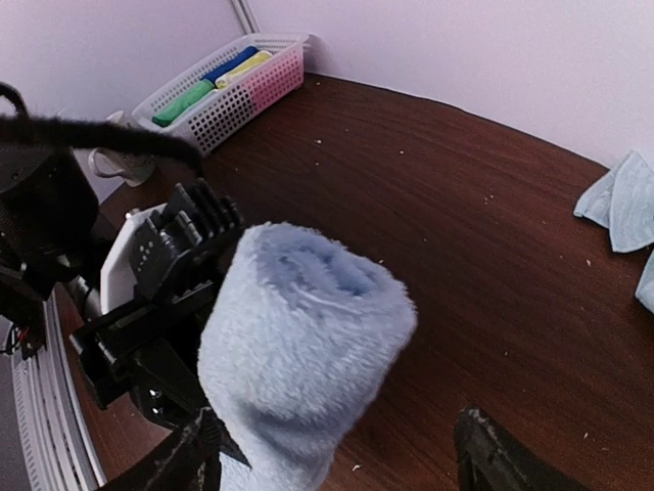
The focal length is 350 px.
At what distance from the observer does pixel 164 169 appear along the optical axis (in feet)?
2.078

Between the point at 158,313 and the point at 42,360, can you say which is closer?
the point at 158,313

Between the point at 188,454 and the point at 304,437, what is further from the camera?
the point at 304,437

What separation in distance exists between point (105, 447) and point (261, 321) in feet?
1.320

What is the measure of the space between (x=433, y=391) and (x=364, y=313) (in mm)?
227

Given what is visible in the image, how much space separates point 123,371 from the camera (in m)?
0.137

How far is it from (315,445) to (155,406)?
0.109 metres

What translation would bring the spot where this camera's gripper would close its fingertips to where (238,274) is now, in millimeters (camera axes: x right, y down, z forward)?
(-28, -46, 2)

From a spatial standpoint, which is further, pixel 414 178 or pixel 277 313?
pixel 414 178

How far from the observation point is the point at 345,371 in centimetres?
8.7

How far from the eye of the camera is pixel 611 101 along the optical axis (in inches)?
11.28

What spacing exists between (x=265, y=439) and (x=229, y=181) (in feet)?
1.585

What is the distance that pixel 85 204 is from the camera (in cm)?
16.0

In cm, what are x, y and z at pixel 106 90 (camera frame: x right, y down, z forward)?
(-49.1, -33.2, 59.4)

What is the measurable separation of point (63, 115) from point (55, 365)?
1.656ft

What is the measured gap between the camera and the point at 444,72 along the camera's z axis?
45.9cm

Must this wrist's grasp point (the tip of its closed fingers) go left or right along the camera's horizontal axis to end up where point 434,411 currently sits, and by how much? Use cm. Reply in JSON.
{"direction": "right", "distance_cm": 8.4}

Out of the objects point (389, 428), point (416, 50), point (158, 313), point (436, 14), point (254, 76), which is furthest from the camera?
point (254, 76)

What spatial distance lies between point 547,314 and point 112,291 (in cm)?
33.5

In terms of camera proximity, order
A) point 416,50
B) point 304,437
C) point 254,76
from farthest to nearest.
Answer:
point 254,76, point 416,50, point 304,437

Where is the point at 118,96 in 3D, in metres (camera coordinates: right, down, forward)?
(-0.474, -0.325, 0.620)

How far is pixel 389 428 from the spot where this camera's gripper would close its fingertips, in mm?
201

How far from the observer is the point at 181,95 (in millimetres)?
660

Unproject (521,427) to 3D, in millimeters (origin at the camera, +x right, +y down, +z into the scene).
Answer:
(155, 150, 226)

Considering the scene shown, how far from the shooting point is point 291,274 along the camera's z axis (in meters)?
0.092

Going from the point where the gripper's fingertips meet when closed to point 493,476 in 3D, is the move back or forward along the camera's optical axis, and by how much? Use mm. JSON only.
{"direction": "back", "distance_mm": 27}

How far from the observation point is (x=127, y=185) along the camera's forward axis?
64.9 centimetres
